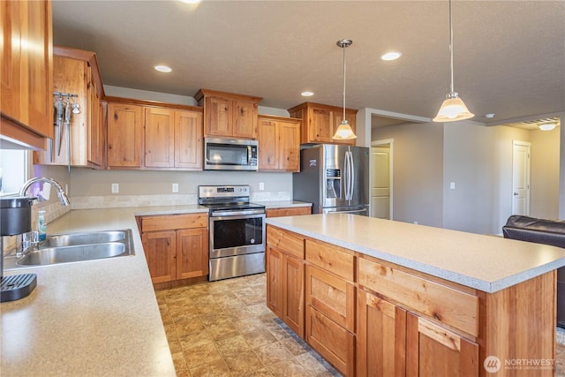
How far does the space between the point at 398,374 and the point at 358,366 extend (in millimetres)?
269

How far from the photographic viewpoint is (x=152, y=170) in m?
3.69

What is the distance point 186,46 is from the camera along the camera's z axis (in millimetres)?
2465

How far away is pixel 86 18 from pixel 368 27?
77.0 inches

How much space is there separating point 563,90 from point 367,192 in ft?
8.70

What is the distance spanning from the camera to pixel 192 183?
3.99m

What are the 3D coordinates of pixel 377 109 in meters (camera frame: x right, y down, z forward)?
(1.46, -1.21, 4.61)

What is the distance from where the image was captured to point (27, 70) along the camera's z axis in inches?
31.2

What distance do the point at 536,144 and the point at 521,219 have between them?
19.8ft

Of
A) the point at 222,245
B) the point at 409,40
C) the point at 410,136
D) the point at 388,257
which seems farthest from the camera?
the point at 410,136

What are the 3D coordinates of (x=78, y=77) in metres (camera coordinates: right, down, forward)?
(-1.43, -0.78, 2.10)

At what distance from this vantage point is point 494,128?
6.12m

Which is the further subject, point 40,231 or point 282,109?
point 282,109

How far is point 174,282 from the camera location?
337 cm

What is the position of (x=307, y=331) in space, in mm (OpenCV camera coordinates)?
(170, 964, 2020)

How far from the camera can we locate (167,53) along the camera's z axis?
2590 millimetres

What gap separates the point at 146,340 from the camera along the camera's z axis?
69 centimetres

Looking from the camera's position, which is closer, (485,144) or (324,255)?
(324,255)

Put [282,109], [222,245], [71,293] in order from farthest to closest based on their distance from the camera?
[282,109] > [222,245] > [71,293]

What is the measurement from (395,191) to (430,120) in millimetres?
1525

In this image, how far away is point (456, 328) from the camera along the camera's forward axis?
1.12 metres

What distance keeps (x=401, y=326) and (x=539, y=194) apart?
24.9 feet

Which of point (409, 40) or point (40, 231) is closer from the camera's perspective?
point (40, 231)
